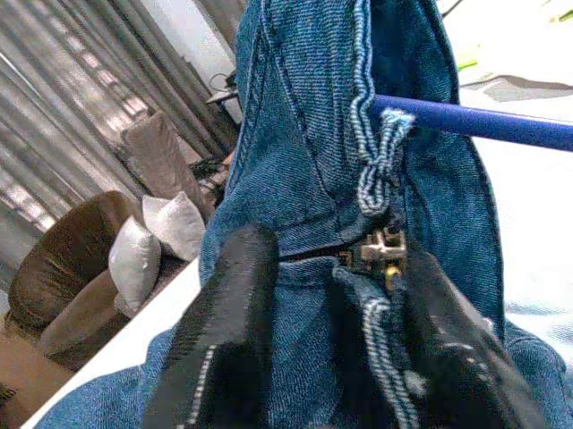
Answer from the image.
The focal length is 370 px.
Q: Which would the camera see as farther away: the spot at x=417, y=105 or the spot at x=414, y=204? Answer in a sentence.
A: The spot at x=414, y=204 is further away.
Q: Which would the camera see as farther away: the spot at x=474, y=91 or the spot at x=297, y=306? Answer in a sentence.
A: The spot at x=474, y=91 is further away.
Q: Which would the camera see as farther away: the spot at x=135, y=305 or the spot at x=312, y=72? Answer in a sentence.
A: The spot at x=135, y=305 is further away.
